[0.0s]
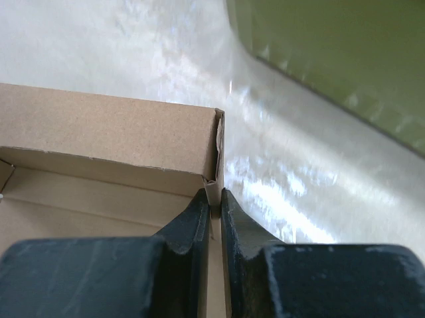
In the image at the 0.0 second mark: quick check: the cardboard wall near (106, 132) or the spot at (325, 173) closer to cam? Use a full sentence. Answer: Comparing how far the cardboard wall near (106, 132) and the spot at (325, 173) are from the camera, the nearer is the cardboard wall near (106, 132).
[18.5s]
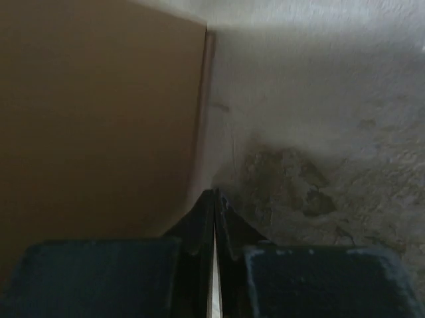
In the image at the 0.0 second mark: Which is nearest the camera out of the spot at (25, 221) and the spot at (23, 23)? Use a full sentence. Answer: In the comparison between the spot at (25, 221) and the spot at (23, 23), the closer to the camera is the spot at (25, 221).
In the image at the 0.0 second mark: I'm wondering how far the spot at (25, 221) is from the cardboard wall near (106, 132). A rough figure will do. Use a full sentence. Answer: Measured in 3D, the distance from the cardboard wall near (106, 132) to the spot at (25, 221) is 148 millimeters.
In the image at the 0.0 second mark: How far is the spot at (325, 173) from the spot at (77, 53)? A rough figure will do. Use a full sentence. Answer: The segment joining the spot at (325, 173) and the spot at (77, 53) has a length of 269 millimeters.
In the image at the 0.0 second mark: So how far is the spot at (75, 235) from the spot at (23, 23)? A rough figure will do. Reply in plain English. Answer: Straight-line distance, the spot at (75, 235) to the spot at (23, 23): 245 millimeters.
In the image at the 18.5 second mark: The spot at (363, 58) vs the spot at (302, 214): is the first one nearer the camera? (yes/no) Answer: yes
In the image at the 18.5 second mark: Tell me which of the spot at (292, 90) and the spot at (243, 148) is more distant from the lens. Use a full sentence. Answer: Of the spot at (292, 90) and the spot at (243, 148), the more distant from the viewpoint is the spot at (243, 148).
